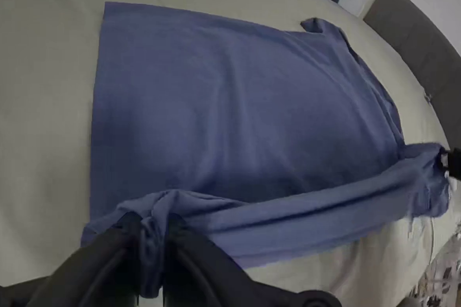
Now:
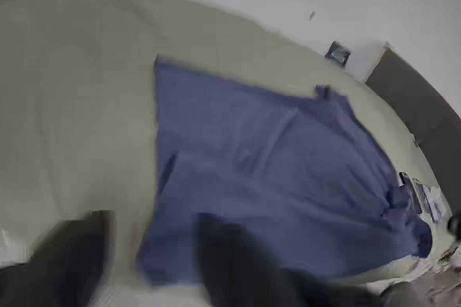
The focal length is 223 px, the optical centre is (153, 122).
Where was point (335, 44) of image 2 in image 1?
out of view
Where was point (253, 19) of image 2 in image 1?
out of view
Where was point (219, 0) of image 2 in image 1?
out of view
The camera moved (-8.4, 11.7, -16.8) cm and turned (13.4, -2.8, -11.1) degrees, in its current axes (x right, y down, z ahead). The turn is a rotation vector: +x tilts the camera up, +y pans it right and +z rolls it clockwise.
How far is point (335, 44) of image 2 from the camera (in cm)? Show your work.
Match in image 1: out of view, so can't triangulate
Estimated depth ≈ 100.8 cm
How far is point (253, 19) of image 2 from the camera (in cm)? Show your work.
Match in image 1: out of view, so can't triangulate
Estimated depth ≈ 105.5 cm
